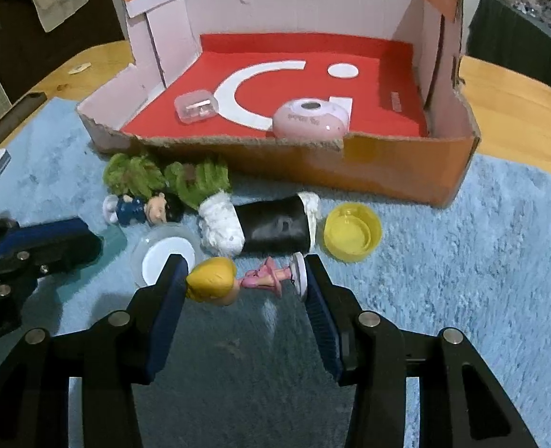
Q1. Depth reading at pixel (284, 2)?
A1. roughly 26.0 centimetres

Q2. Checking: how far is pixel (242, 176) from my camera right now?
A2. roughly 19.1 centimetres

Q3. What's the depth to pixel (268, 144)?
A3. roughly 13.6 centimetres

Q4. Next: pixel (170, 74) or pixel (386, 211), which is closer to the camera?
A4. pixel (386, 211)

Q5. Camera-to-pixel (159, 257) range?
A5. roughly 15.5 centimetres

